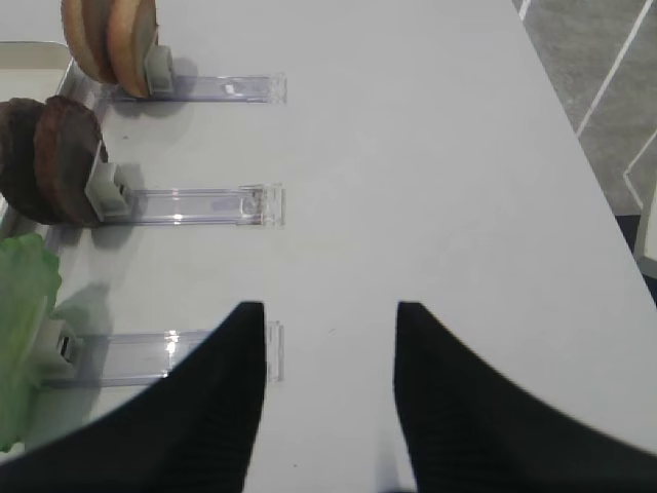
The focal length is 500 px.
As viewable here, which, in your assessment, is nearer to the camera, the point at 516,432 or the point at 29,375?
the point at 516,432

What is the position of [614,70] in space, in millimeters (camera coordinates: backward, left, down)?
(-1861, -1041, -591)

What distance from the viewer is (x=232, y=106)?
1.569 ft

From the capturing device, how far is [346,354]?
0.336 meters

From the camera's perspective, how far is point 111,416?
0.071 m

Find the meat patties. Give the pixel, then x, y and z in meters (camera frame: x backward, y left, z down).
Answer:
(51, 158), at (-0.318, 0.176, -0.045)

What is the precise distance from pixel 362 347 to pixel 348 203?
0.411 feet

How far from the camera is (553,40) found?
77.26 inches

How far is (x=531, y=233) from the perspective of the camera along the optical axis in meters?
0.400

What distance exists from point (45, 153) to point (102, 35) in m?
0.145

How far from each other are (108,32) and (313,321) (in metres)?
0.287

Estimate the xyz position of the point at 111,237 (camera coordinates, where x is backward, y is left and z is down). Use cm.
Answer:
(-38.6, 16.8, 0.5)

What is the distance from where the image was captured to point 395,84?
1.649 feet

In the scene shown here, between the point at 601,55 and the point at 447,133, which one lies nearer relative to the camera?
the point at 447,133

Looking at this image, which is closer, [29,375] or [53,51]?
[29,375]

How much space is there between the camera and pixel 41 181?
31.9 centimetres

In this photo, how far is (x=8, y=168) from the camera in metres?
0.321

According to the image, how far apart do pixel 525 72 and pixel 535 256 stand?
0.757 feet
